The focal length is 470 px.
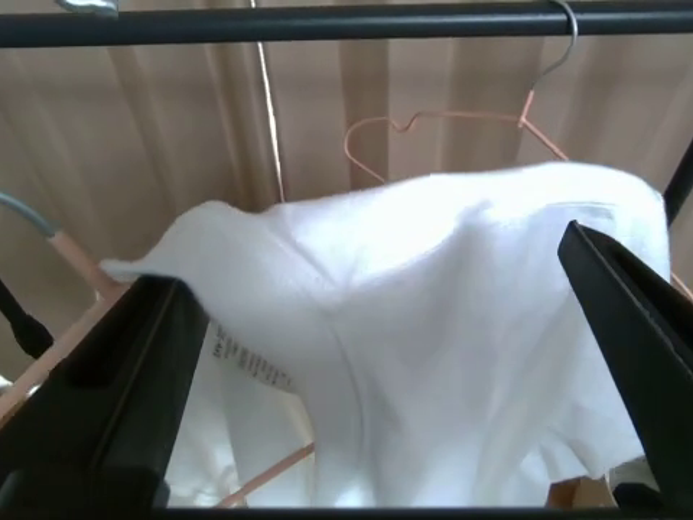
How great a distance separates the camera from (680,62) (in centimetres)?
70.7

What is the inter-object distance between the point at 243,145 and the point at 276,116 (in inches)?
3.19

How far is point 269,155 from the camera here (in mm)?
821

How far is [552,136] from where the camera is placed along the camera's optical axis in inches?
31.68

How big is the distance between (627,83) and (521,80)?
17.5 cm

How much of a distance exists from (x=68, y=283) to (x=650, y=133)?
114.6cm

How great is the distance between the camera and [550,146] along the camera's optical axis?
790 mm

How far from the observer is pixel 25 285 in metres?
0.956

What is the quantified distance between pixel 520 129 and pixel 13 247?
3.171 ft

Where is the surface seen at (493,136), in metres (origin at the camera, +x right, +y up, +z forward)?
(0.258, 0.217, 0.809)

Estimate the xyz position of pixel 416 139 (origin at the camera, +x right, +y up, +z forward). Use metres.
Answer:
(0.123, 0.211, 0.810)

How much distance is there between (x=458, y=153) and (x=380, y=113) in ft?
0.544

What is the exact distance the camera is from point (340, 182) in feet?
2.848

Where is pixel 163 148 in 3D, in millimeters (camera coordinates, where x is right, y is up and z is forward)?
(-306, 189, 788)

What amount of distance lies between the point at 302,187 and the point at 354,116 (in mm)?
173

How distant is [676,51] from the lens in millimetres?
689

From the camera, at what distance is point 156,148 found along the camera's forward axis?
788 mm

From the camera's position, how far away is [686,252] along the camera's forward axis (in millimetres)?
993
